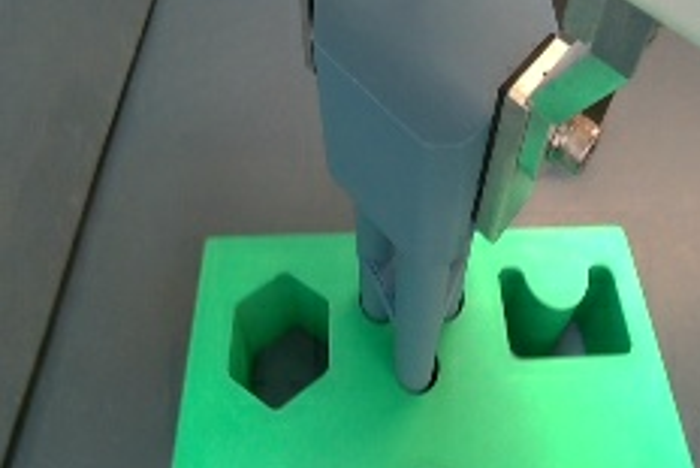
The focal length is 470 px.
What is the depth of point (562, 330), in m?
0.263
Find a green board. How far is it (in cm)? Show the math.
Pixel: (550, 406)
Edges: (182, 413), (674, 413)
Size in the image = 674 - 182 = 492 px
Real size ~ 22.7 cm
Depth = focal length * real size / size in the image = 470 * 22.7 / 492 = 21.7 cm
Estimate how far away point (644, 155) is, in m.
0.349
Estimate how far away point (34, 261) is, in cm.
27.8
